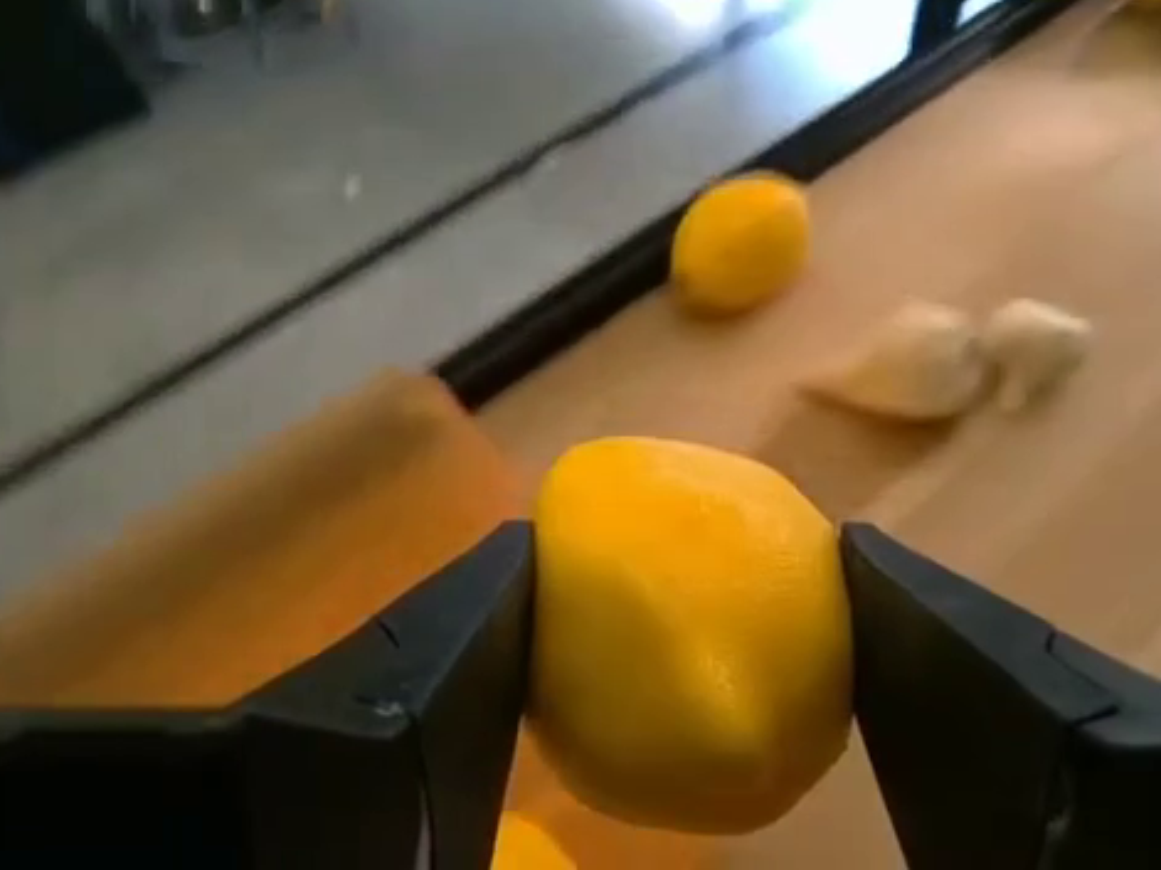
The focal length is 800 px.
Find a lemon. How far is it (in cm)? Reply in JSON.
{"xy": [740, 240], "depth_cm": 33.7}
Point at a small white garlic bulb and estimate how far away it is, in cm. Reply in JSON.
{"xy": [1036, 336], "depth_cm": 29.9}
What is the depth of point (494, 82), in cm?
216.9
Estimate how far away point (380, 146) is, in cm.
203.9
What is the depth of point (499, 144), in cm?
198.0
